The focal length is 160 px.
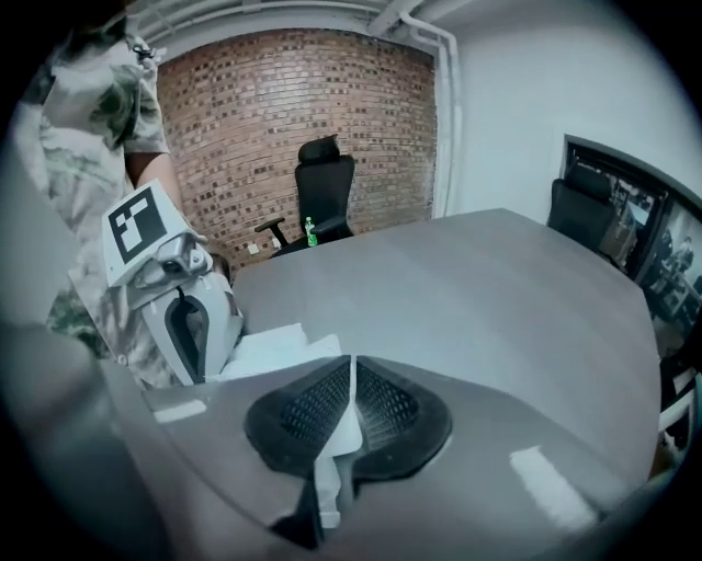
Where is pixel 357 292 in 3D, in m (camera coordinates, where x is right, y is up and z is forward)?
(0.007, -0.027, 0.273)

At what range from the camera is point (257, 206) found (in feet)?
4.01

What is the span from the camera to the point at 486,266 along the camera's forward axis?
28.7 cm

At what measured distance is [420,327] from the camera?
204 millimetres

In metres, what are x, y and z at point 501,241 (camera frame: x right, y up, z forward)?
(0.419, 0.095, 0.367)

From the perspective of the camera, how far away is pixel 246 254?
139.1 centimetres

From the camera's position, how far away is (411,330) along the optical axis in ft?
0.66

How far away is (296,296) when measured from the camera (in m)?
0.28

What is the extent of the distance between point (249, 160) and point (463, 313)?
1.57 meters

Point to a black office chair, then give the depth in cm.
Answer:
(323,186), 98.0 cm

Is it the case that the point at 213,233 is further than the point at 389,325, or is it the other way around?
the point at 213,233

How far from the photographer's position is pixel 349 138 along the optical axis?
1186 millimetres

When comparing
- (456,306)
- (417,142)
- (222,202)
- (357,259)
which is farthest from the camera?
(417,142)

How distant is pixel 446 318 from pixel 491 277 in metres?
0.15

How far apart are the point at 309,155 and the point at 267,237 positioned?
2.669ft

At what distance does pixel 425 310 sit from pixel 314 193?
1.06 metres

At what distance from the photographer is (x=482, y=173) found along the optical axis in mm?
1088

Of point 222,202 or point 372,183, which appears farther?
point 372,183
